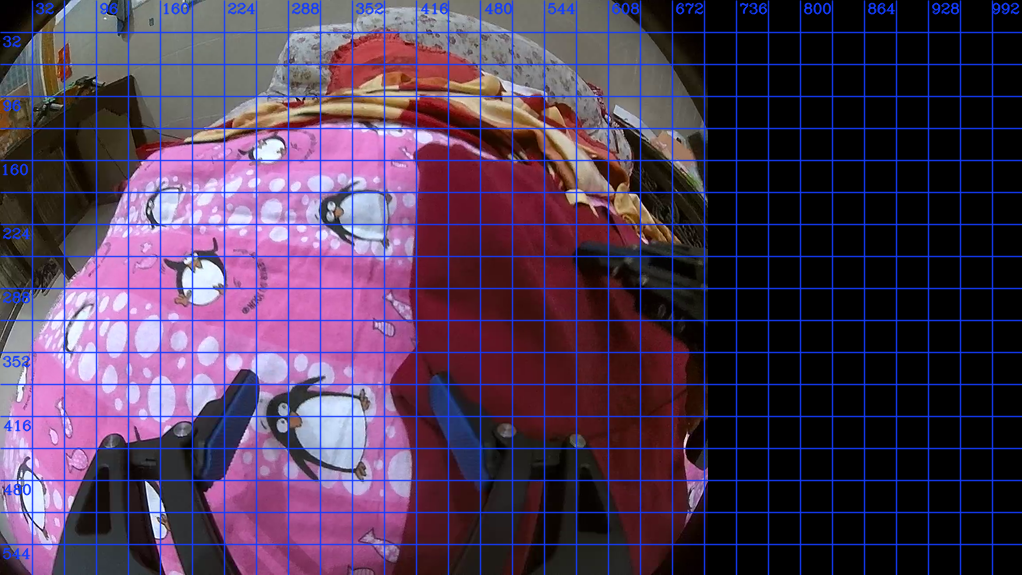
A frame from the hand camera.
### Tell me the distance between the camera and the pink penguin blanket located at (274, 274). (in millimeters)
165

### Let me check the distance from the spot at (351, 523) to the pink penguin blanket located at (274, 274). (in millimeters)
147

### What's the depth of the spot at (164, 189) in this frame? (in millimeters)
208

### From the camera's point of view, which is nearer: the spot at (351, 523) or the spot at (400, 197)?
spot at (351, 523)

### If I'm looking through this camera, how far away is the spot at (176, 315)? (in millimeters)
137

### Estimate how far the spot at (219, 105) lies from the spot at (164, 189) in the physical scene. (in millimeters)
1161

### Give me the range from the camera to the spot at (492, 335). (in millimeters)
126

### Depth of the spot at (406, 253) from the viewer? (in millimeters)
178

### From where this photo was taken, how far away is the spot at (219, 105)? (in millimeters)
927

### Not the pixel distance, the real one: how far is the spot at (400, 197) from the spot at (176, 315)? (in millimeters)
168

